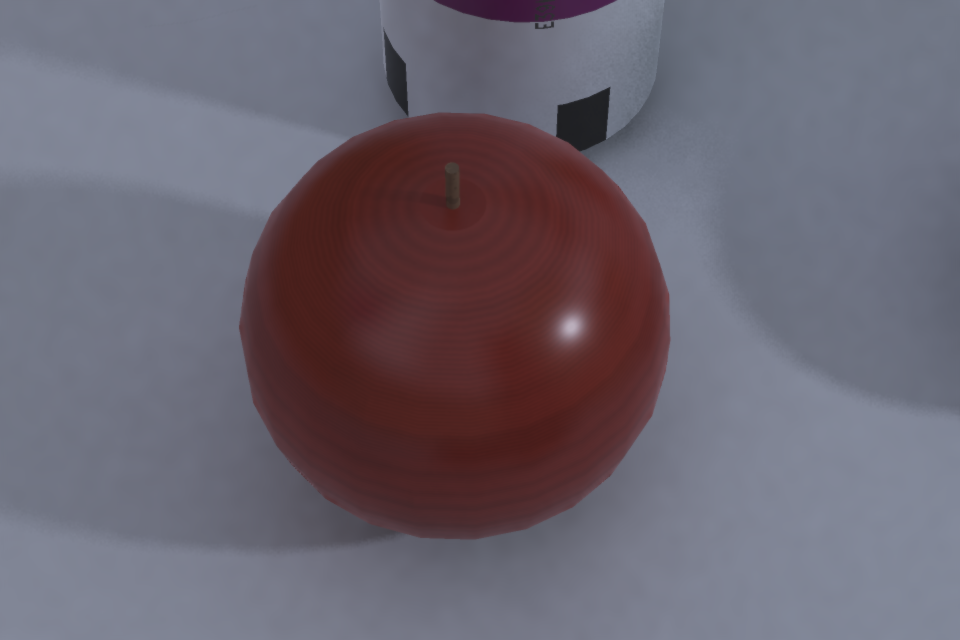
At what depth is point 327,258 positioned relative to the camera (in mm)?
339

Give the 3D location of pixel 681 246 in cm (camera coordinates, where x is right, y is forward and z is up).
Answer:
(4.6, 43.0, 1.7)

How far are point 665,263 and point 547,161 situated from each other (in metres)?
0.084

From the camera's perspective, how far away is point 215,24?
47.0 centimetres

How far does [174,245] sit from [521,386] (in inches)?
5.05

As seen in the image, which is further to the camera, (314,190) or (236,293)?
(236,293)

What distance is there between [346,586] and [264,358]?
0.059 m

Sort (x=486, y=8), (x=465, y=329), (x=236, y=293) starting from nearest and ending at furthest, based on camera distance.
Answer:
1. (x=465, y=329)
2. (x=486, y=8)
3. (x=236, y=293)

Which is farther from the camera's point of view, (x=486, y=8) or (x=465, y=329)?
(x=486, y=8)

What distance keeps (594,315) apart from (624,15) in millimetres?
97

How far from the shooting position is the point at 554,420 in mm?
337

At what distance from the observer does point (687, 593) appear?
0.381m

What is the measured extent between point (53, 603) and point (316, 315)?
91 mm

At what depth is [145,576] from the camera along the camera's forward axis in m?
0.383

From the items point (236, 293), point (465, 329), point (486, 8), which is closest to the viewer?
point (465, 329)

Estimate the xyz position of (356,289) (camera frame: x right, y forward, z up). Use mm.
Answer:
(-22, 335, 5)

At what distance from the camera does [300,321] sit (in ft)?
1.115

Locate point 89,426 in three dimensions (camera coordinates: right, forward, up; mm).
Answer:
(-84, 403, -23)

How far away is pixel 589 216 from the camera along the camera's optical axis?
345 millimetres

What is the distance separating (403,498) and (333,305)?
1.51 inches

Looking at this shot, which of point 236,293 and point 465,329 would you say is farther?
point 236,293

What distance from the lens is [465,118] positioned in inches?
14.16

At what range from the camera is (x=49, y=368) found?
1.351 ft
